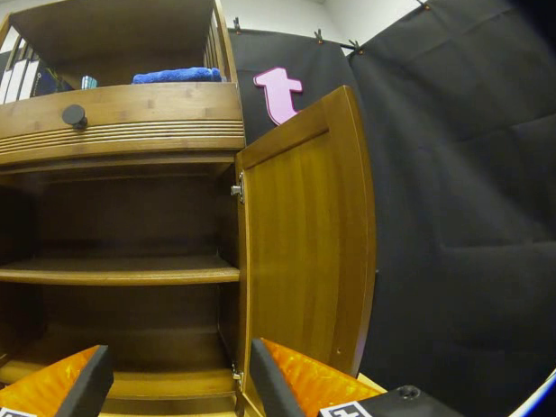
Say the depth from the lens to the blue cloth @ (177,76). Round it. Looks like 19 inches.
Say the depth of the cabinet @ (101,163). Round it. Looks like 16 inches.
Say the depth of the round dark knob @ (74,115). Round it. Looks like 13 inches.
